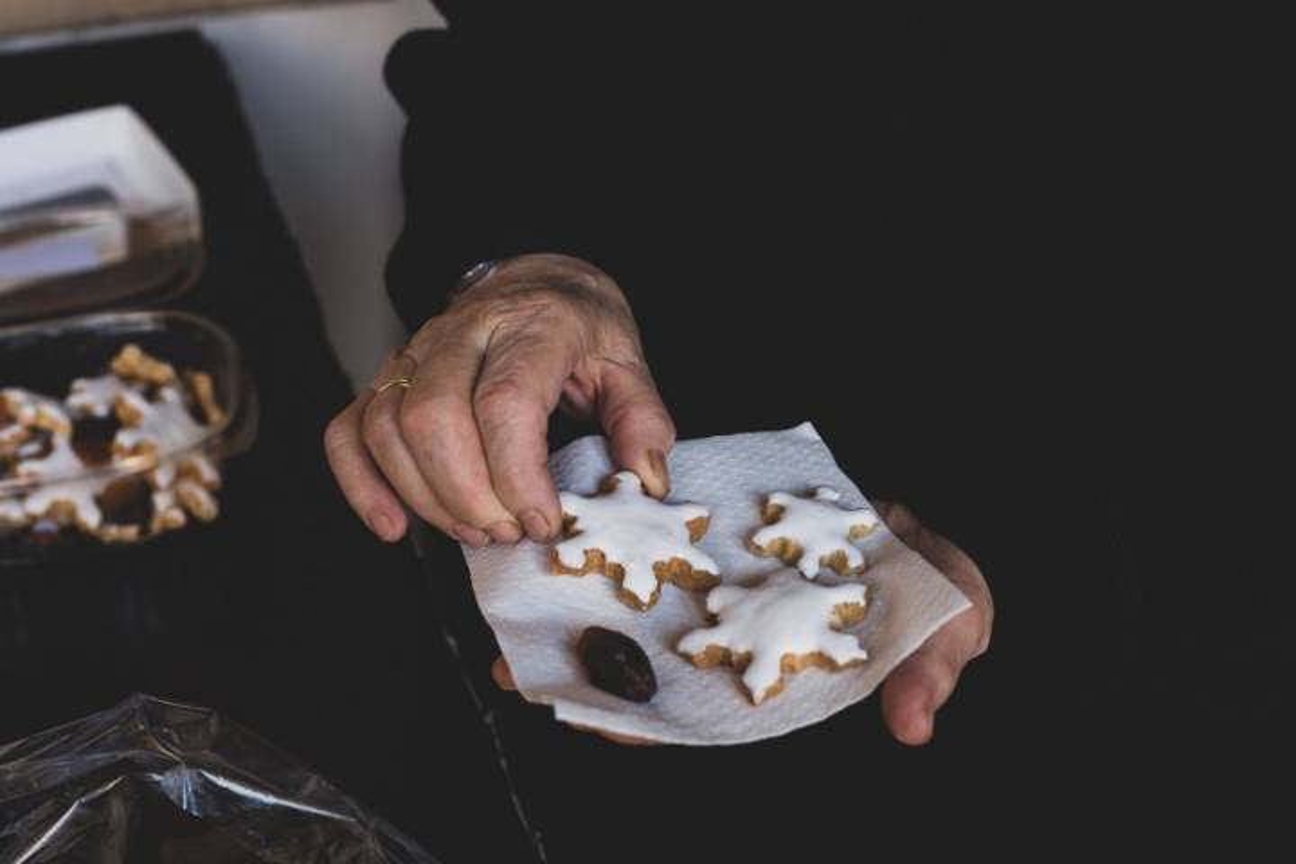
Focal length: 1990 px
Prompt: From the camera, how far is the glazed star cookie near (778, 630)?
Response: 26.7 inches.

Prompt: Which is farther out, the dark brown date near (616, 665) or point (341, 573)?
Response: Point (341, 573).

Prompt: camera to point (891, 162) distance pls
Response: 33.6 inches.

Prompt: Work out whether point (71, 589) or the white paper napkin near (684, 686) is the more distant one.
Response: Point (71, 589).

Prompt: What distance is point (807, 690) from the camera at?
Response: 26.4 inches.

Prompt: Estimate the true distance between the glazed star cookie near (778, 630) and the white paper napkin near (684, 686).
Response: 1.5 inches.

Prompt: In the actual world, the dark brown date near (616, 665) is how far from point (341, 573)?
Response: 7.4 inches.

